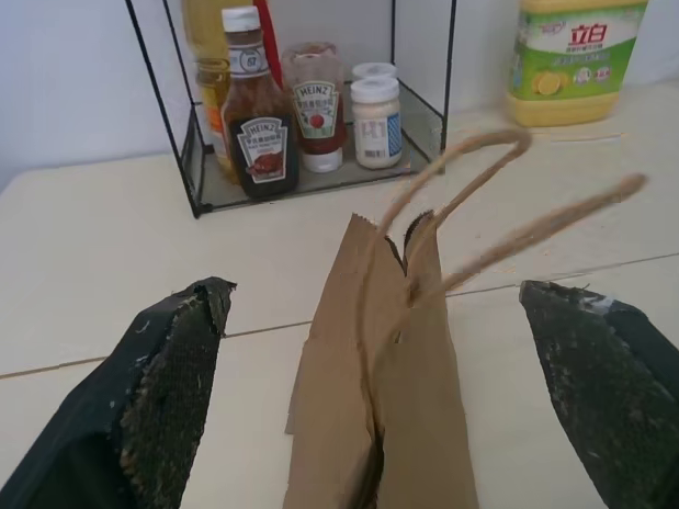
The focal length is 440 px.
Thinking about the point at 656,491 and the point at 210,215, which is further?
the point at 210,215

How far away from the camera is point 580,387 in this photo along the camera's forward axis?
0.078 metres

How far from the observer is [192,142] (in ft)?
1.770

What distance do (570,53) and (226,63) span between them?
411 mm

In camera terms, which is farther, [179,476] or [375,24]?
[375,24]

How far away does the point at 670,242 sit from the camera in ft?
1.250

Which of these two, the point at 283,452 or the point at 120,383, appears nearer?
the point at 120,383

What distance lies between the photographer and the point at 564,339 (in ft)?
0.273

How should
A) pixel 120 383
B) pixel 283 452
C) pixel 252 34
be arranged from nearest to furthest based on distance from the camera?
pixel 120 383 < pixel 283 452 < pixel 252 34

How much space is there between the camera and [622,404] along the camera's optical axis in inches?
2.63

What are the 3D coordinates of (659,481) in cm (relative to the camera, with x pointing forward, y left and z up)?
(6.2, -4.6, -3.3)

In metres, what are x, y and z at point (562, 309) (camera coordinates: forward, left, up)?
(0.084, -0.044, -0.011)

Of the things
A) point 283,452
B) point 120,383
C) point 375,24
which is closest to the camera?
point 120,383

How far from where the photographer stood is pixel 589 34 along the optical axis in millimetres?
513

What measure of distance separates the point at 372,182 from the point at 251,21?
212 millimetres

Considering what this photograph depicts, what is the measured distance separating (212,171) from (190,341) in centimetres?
50.9

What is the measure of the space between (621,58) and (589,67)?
0.135 feet

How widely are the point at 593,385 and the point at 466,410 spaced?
0.212 metres

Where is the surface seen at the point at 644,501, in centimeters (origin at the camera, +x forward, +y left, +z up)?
(6.4, -4.5, -3.7)

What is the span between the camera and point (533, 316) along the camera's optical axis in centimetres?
9.6

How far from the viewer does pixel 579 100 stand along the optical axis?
0.561m

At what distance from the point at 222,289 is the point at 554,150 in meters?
0.546

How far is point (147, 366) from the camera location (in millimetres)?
64
